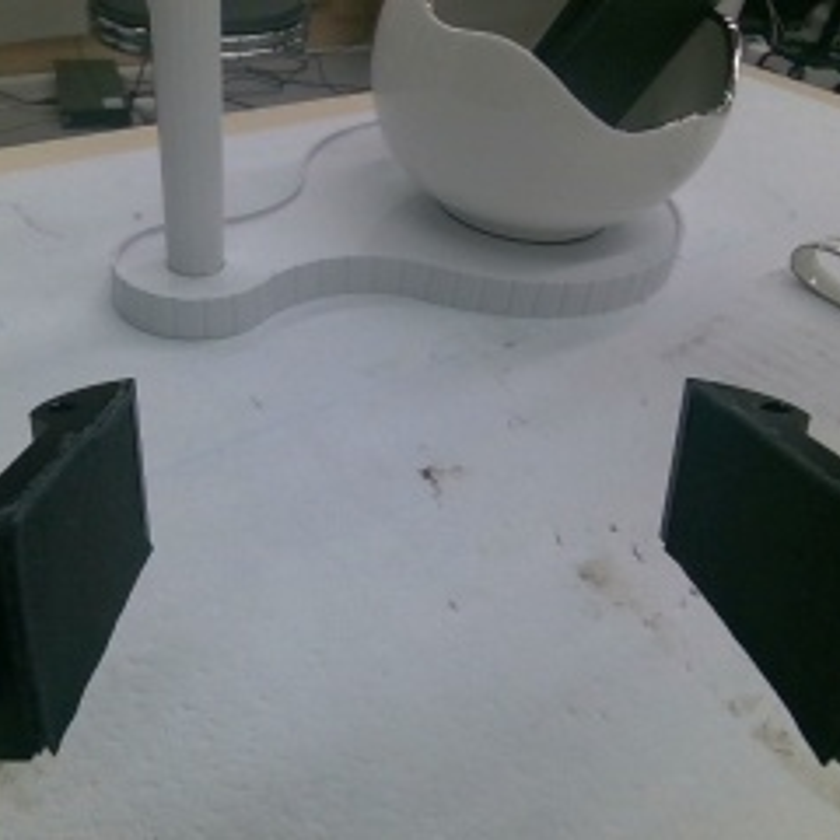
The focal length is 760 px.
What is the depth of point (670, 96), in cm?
30.5
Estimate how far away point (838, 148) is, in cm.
45.9
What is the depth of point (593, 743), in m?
0.16
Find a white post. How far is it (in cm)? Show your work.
Pixel: (194, 36)
Edge pixels: (160, 139), (223, 136)
Size in the image = √((223 - 160)² + (139 - 136)²) = 63 px
Actual size ≈ 1.9 cm
Distance = focal length · actual size / size in the image = 760 · 1.9 / 63 = 22.9 cm
